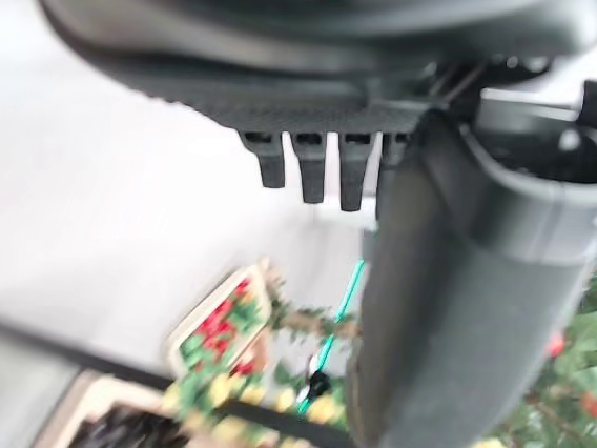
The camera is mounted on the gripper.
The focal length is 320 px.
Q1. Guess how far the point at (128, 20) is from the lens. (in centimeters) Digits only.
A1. 5.0

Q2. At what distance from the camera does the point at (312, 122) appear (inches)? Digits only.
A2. 3.0

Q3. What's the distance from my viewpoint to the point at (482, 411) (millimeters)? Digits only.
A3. 63

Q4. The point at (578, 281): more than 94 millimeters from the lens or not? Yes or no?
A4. No.

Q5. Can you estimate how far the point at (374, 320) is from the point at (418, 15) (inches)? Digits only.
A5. 2.3

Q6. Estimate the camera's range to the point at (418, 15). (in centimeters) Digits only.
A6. 4.2

